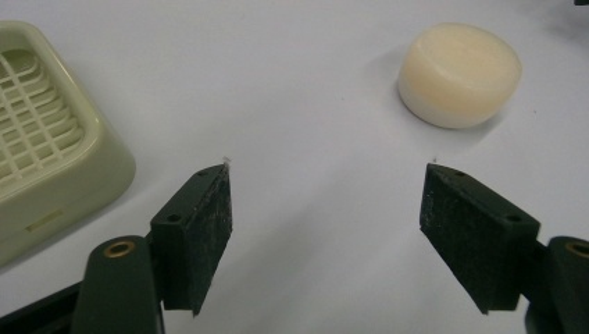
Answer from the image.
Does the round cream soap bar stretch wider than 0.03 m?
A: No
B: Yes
B
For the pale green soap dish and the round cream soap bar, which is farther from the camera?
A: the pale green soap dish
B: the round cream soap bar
B
